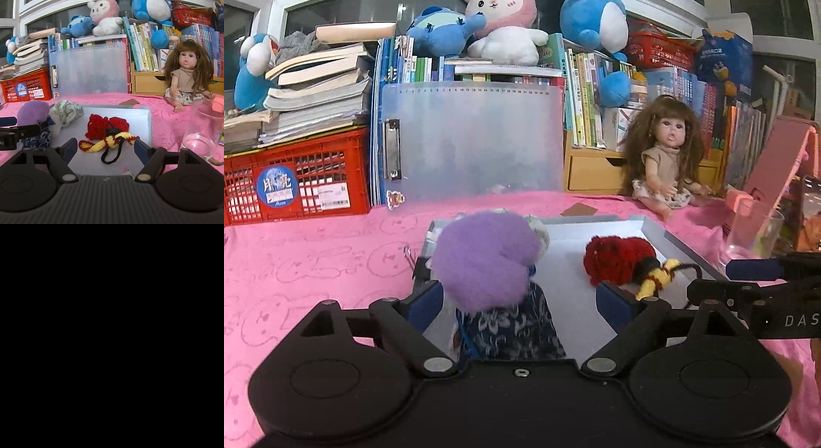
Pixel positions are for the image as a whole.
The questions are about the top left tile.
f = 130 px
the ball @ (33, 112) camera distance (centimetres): 22.7
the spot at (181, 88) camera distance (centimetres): 38.0
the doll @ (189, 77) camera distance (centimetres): 37.0
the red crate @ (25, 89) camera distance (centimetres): 54.5
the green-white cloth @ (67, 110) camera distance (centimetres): 31.0
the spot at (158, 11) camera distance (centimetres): 40.2
